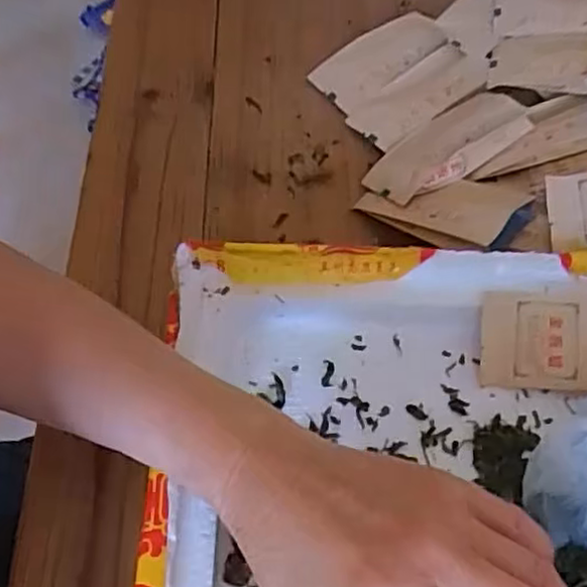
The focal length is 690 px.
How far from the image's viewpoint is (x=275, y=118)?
1.675ft

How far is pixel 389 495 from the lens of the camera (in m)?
0.245

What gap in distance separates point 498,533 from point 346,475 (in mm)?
59

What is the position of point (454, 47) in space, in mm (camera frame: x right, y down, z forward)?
(119, -180, 520)

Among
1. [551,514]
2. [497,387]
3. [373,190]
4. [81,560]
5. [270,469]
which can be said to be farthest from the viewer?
[373,190]

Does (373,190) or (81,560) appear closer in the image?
(81,560)

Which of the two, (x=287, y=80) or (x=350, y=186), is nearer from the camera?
(x=350, y=186)

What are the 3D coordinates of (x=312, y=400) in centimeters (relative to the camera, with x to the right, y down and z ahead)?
(1.0, 5.8, 36.4)

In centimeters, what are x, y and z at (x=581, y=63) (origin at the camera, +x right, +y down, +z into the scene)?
(19.7, -15.7, 48.0)

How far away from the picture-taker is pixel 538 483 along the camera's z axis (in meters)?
0.303

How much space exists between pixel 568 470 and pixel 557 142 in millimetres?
244

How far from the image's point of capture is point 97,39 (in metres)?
1.388

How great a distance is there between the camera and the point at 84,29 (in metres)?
1.385

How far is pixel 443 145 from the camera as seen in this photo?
18.08 inches

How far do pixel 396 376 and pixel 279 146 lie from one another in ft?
0.664

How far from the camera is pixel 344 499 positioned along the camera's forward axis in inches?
9.71

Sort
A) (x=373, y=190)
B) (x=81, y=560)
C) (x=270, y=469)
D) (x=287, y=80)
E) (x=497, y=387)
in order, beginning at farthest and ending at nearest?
1. (x=287, y=80)
2. (x=373, y=190)
3. (x=497, y=387)
4. (x=81, y=560)
5. (x=270, y=469)

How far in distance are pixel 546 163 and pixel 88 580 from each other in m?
0.370

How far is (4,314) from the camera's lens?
311 millimetres

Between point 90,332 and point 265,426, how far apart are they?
0.096 meters

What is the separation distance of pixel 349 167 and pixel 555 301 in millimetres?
179

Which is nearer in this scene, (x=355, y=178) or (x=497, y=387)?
(x=497, y=387)

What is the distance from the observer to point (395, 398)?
1.200 ft
